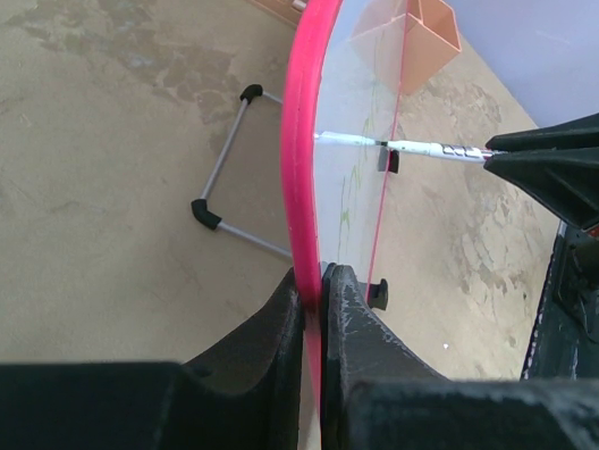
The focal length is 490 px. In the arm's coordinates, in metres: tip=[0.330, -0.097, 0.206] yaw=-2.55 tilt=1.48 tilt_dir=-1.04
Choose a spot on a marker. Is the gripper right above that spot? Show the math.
Marker: at (447, 151)
Spot straight below the gripper: (139, 404)
Error right in the picture: about 0.131 m
Error up in the picture: about 0.157 m
Picture right, in the arm's axes = (cos(yaw), sin(yaw)) = (cos(-2.55), sin(-2.55)) = (-0.830, -0.558)
Picture up, in the arm's axes = (-sin(yaw), cos(yaw)) = (0.558, -0.830)
Move = error right * picture right + error up * picture up = 0.131 * (-0.830, -0.558) + 0.157 * (0.558, -0.830) = (-0.021, -0.203) m
Goal = tip + move = (0.330, -0.097) + (-0.021, -0.203) = (0.309, -0.300) m
Length of the move = sqrt((-0.021)^2 + (-0.203)^2) = 0.204 m
Lined up (within 0.02 m)? 0.204 >= 0.02, so no
